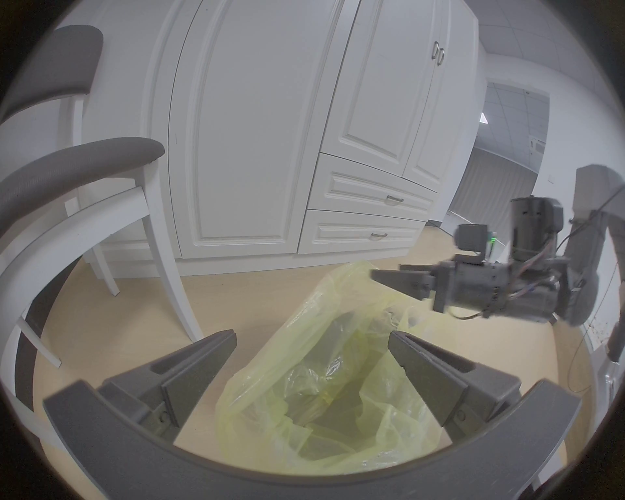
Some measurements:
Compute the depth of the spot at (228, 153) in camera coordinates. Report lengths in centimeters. 36.0cm
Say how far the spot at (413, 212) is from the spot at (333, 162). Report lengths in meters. 0.559m
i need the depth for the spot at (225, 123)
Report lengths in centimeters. 31.4cm
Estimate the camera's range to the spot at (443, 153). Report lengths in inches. 25.2in
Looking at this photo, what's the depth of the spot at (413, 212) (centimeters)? 78.7cm
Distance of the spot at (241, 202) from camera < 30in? yep
